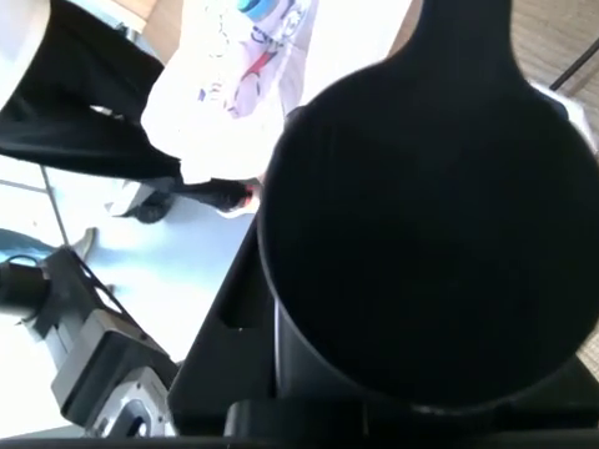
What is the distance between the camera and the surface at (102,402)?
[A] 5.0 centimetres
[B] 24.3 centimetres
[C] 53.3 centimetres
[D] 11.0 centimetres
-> C
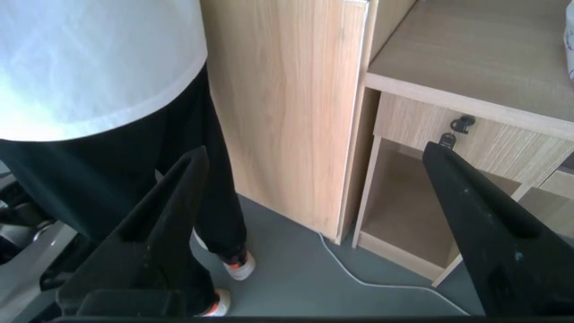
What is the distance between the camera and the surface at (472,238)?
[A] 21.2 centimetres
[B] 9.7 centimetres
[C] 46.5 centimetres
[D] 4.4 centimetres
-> B
